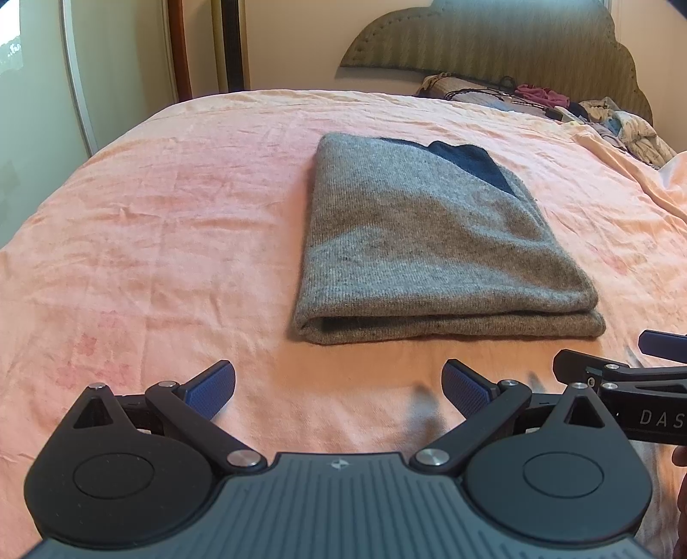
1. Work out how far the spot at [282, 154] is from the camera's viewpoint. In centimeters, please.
35.6 centimeters.
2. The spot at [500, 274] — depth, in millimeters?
189 millimeters.
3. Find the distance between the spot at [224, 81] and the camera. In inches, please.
39.4 inches.
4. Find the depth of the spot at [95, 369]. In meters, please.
0.149 meters.
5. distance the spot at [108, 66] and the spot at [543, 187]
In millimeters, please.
1156 millimeters.
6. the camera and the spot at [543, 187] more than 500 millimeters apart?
Nope.
